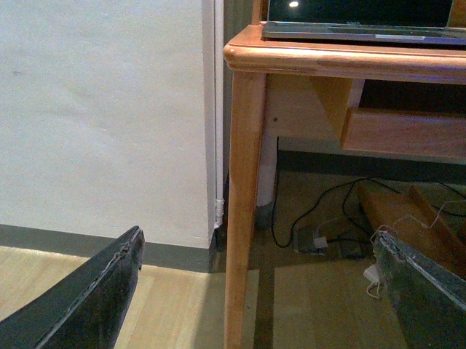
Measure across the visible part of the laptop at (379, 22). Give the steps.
Physical size: about 30.6 cm
Edge pixels: (267, 22), (447, 22)
Apparent size = 447 - 267 = 180 px
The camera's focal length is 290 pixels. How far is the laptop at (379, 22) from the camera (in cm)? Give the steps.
Distance from the camera = focal length * physical size / apparent size = 290 * 30.6 / 180 = 49.3 cm
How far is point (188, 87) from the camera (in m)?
0.65
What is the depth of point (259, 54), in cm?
30.2
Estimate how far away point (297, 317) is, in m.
0.85
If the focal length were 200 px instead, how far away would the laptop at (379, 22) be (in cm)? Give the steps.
Distance from the camera = focal length * physical size / apparent size = 200 * 30.6 / 180 = 34.0 cm
